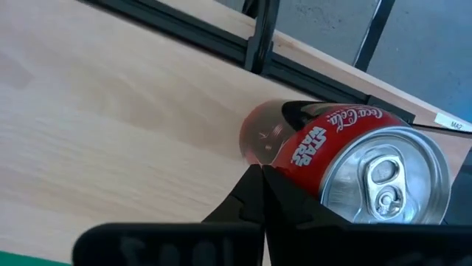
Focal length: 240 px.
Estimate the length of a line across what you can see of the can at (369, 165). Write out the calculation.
Physical span: about 12.2 cm
Opposite edges: (262, 104), (445, 210)
Apparent span = sqrt((445 - 262)^2 + (210 - 104)^2) = 211 px
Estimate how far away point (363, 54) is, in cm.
110.1
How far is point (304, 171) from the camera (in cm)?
9.5
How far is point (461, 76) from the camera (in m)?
1.197
